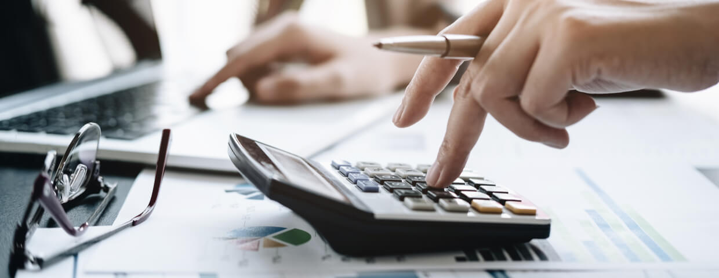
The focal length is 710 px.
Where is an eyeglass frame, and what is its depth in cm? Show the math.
Pixel: (60, 215)
Edge pixels: (10, 255), (170, 143)
Size in pixels = √((170 - 10)² + (255 - 143)²) = 195 px
Real size ≈ 8.8 cm
Distance from the camera = focal length × real size / size in pixels = 710 × 8.8 / 195 = 32.0 cm
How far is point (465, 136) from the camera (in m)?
0.382
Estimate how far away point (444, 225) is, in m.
0.341
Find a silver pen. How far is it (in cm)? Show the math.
Pixel: (434, 45)
Edge pixels: (375, 44), (480, 47)
Size in pixels = √((480 - 375)² + (47 - 44)²) = 105 px
Real size ≈ 5.4 cm
Distance from the camera = focal length × real size / size in pixels = 710 × 5.4 / 105 = 36.5 cm
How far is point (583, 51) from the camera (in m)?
0.337
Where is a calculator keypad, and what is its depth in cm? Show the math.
Pixel: (431, 196)
Edge pixels: (333, 167), (536, 209)
Size in pixels = √((536 - 333)² + (209 - 167)²) = 207 px
Real size ≈ 11.2 cm
Distance from the camera = focal length × real size / size in pixels = 710 × 11.2 / 207 = 38.4 cm
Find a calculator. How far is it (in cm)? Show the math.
Pixel: (388, 202)
Edge pixels: (233, 162), (547, 231)
Size in pixels = √((547 - 233)² + (231 - 162)²) = 321 px
Real size ≈ 15.8 cm
Distance from the camera = focal length × real size / size in pixels = 710 × 15.8 / 321 = 34.9 cm
